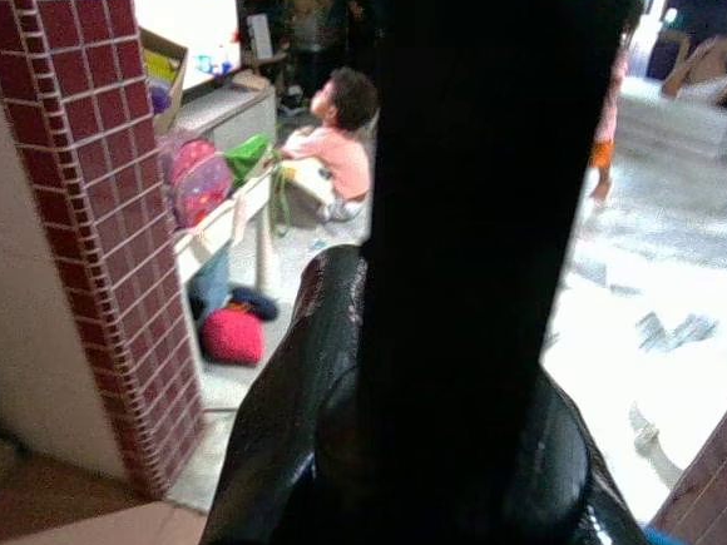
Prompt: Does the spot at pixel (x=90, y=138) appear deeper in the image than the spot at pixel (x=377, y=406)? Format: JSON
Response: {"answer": true}

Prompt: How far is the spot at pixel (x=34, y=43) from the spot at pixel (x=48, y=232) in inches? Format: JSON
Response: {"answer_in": 9.0}

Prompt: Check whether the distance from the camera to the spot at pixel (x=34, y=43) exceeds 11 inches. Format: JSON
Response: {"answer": true}

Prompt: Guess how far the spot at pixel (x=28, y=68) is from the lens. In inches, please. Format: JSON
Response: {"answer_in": 20.4}

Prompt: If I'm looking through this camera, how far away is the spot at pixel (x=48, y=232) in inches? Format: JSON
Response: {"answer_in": 25.0}

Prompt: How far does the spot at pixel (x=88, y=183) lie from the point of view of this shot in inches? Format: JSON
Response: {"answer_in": 24.1}

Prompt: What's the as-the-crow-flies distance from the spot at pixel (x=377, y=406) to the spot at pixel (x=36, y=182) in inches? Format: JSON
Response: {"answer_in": 26.4}

